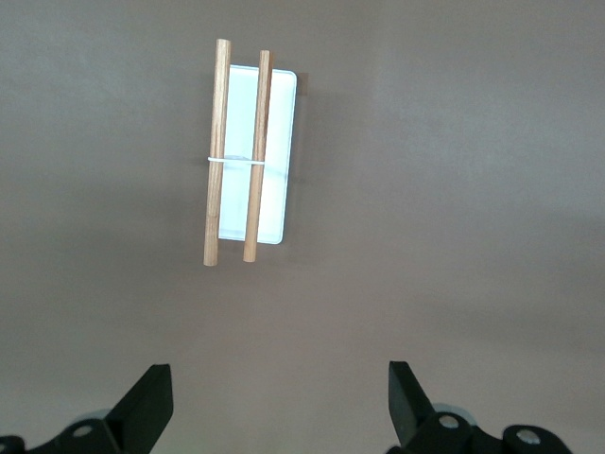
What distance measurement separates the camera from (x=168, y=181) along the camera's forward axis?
526mm

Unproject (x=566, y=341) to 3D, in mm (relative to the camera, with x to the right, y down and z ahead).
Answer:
(408, 173, 567)

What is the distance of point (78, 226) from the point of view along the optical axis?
0.539 meters

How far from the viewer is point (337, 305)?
559 millimetres

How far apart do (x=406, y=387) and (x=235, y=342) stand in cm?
48.6

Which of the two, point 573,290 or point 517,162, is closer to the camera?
point 517,162

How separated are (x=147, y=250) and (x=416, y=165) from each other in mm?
412

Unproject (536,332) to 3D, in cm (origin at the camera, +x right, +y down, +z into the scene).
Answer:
(35.9, 15.8, 56.4)

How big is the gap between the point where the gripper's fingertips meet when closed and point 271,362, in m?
0.443

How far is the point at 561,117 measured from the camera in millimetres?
502

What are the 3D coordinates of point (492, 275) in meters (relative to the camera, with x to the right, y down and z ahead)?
(0.280, 0.067, 0.547)

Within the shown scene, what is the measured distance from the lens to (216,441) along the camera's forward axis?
0.610m

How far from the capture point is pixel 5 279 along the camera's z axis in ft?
1.824

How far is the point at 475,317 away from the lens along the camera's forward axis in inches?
22.07

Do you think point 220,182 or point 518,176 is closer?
point 220,182

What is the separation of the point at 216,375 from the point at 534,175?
1.856 feet

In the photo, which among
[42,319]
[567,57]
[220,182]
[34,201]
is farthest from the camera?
[42,319]

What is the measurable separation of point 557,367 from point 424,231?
0.314 meters

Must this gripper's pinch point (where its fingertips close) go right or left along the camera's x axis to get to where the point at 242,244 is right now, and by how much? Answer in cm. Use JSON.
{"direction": "left", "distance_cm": 8.3}

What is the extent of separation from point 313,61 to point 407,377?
0.459 meters

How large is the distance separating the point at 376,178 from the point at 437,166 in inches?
3.42

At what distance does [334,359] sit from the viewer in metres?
0.577

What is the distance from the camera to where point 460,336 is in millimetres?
567

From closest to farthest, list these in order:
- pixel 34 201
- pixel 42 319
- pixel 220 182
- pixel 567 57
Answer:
pixel 220 182, pixel 567 57, pixel 34 201, pixel 42 319

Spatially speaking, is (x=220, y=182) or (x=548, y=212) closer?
(x=220, y=182)

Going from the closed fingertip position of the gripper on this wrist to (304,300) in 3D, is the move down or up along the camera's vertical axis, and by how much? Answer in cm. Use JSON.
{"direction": "down", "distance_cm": 4.3}

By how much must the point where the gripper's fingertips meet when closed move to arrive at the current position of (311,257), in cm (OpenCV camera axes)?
(1.9, -2.3, 38.1)
